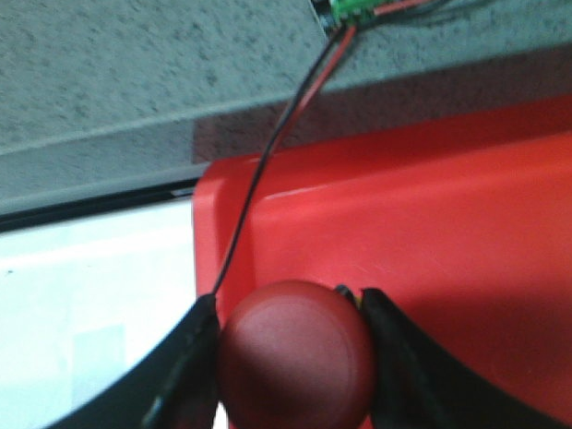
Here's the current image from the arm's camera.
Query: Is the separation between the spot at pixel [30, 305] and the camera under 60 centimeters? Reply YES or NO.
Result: YES
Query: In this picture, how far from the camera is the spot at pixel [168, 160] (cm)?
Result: Roughly 21 centimeters.
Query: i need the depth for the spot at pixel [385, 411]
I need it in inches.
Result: Maybe 4 inches.
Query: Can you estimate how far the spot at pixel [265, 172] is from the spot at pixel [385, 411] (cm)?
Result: About 16 centimeters apart.
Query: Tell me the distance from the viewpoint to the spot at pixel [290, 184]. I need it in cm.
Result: The depth is 25 centimeters.
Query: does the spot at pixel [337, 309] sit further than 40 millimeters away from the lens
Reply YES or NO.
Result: YES
